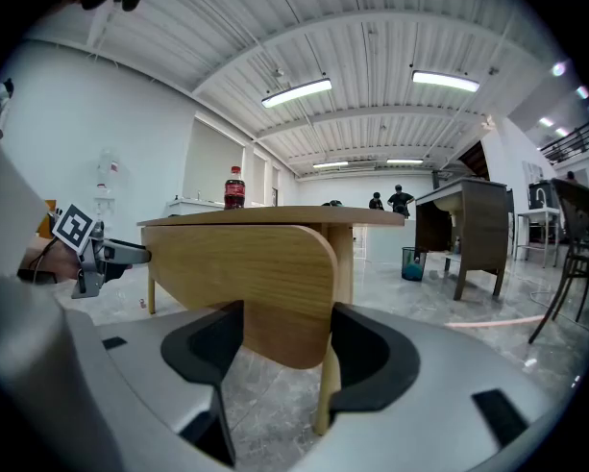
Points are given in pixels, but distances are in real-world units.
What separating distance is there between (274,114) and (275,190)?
262.1cm

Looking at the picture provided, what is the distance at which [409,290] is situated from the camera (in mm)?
879

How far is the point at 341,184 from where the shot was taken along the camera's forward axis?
5333mm

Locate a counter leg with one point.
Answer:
[324, 400]

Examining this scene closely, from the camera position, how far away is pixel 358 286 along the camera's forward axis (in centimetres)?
104.0

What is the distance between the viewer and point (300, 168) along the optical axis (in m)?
5.52

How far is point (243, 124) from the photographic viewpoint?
9.096 feet

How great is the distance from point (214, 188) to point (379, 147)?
4.69 meters

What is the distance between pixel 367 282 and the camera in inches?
44.16

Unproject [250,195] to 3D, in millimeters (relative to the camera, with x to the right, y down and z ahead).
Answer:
(-1133, -1039, 3555)

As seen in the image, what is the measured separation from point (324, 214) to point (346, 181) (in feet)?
19.30

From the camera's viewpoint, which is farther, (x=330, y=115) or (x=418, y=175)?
(x=418, y=175)

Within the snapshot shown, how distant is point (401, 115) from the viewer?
6.922 feet

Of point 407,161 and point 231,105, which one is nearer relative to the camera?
point 231,105

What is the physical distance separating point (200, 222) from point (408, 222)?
216.2 cm

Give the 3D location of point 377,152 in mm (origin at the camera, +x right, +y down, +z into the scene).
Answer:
(2533, -2534, 3738)

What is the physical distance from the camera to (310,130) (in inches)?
128.27

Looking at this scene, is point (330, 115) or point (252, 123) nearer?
point (330, 115)
